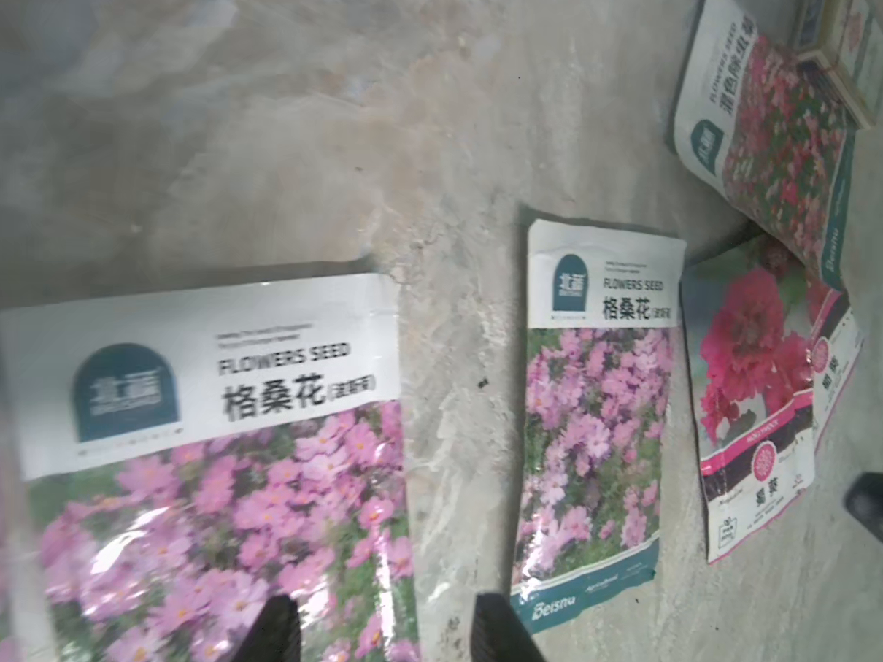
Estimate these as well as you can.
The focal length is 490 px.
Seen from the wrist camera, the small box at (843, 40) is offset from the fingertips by 10.9 inches right.
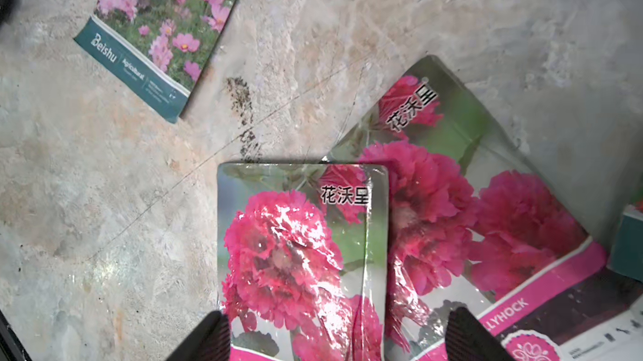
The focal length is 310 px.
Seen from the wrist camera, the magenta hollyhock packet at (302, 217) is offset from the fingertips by 0.7 inches left.
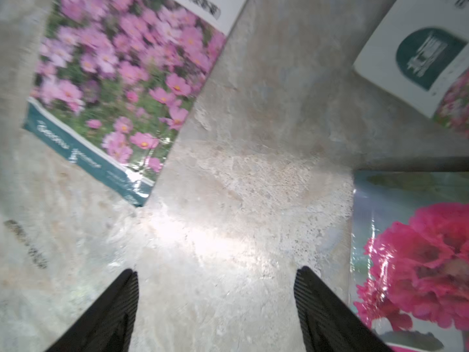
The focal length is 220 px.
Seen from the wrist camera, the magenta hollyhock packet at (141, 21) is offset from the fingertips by 1.8 inches left.
